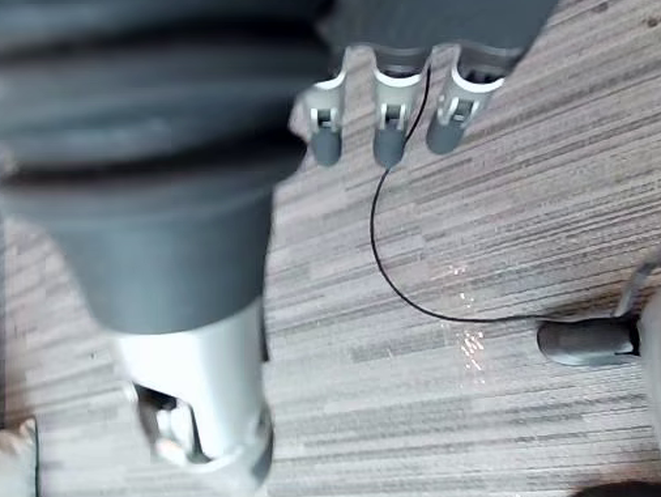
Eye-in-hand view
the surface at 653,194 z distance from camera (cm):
53
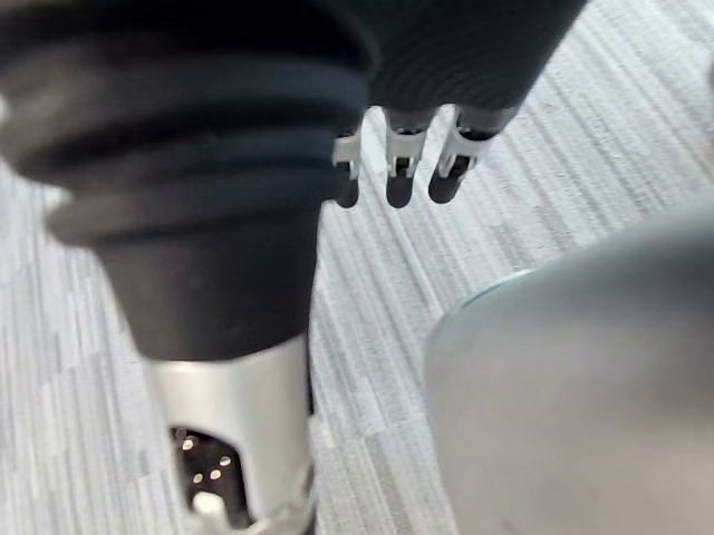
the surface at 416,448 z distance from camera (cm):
57
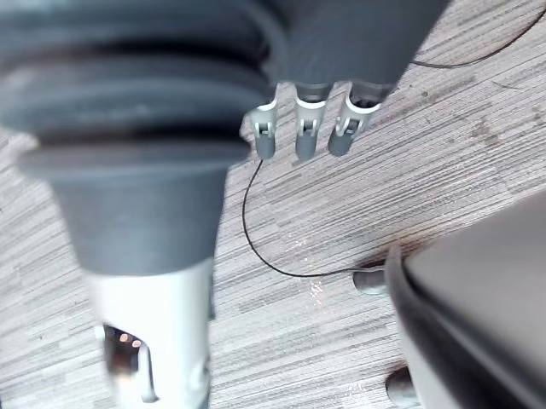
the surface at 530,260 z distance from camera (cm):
7
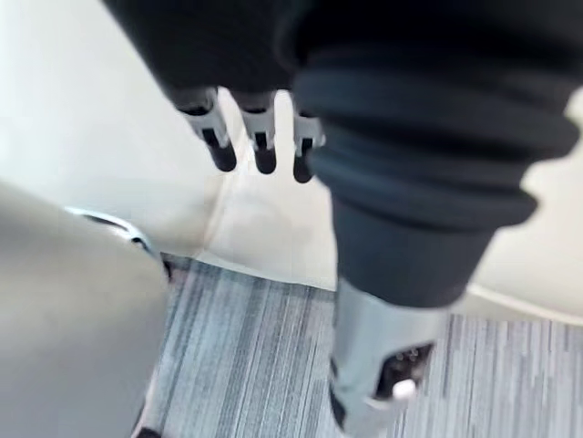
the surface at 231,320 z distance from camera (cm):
59
